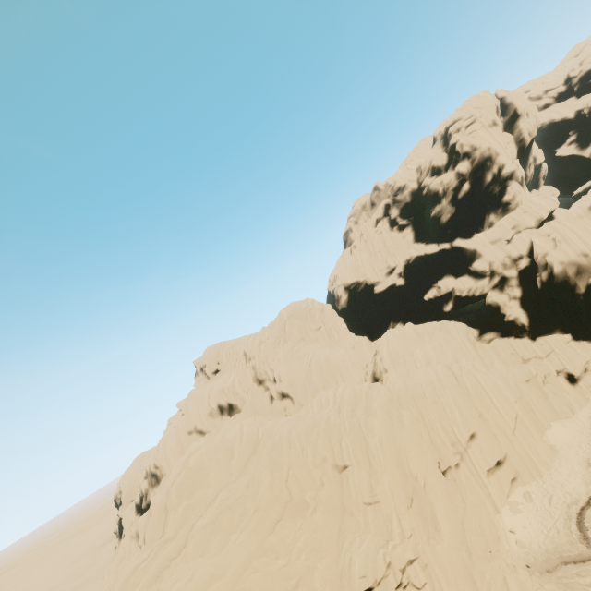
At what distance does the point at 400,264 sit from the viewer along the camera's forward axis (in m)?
49.8

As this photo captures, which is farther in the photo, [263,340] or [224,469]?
[263,340]

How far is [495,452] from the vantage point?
80.3 ft

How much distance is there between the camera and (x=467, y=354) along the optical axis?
36781mm

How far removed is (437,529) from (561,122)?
65.9 meters

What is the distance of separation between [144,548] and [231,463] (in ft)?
24.9

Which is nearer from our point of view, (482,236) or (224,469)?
(224,469)

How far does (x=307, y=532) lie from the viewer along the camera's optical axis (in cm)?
1923

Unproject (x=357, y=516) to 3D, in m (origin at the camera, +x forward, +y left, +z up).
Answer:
(20.47, -4.32, -15.32)

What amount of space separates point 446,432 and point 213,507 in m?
19.6

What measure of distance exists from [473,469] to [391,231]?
3985 centimetres

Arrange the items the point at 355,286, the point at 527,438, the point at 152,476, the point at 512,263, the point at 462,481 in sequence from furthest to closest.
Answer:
the point at 355,286 → the point at 152,476 → the point at 512,263 → the point at 527,438 → the point at 462,481

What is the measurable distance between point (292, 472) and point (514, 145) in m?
51.5

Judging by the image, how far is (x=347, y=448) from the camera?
78.2ft

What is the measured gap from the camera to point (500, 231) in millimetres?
39125

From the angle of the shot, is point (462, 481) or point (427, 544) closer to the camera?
point (427, 544)

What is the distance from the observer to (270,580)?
15617 mm

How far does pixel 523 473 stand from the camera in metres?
24.4

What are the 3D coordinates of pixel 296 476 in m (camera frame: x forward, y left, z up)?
(22.66, -0.11, -13.91)

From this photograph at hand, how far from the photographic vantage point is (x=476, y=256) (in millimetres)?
40531

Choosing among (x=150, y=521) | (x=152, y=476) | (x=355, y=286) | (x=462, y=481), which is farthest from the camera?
(x=355, y=286)

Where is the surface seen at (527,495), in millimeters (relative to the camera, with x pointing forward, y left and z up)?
(22828, -17941, -15445)

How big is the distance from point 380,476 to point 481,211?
37.8 meters
